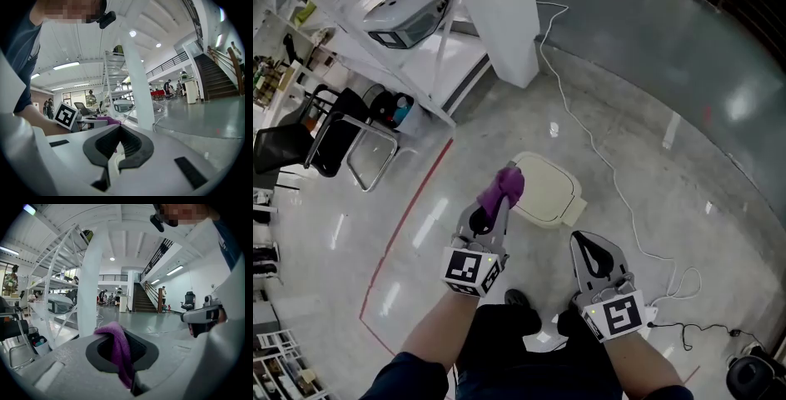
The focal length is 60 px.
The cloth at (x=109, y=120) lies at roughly 9.6 inches from the camera.
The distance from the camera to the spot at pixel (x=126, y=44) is 39.6 inches.
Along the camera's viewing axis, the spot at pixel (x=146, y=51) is 208.4 inches out.
